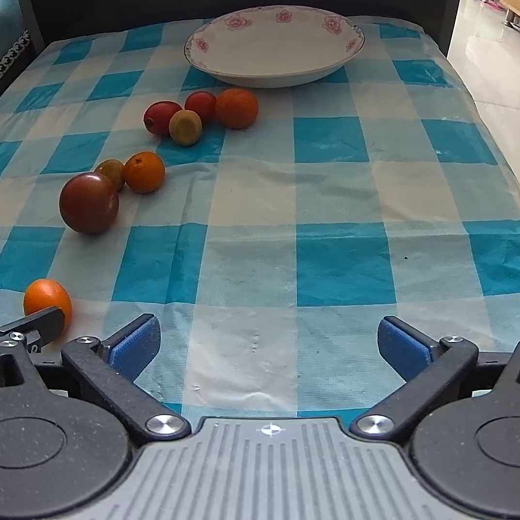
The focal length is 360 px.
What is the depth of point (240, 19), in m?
0.359
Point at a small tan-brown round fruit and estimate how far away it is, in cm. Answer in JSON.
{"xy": [186, 123], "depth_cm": 25.6}
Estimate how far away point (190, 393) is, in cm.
15.7
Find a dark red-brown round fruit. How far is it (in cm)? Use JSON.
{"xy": [90, 195], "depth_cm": 20.0}
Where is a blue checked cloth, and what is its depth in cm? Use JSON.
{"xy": [369, 195], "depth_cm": 22.6}
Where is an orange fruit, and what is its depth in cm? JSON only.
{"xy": [143, 169], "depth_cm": 22.9}
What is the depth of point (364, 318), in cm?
17.8
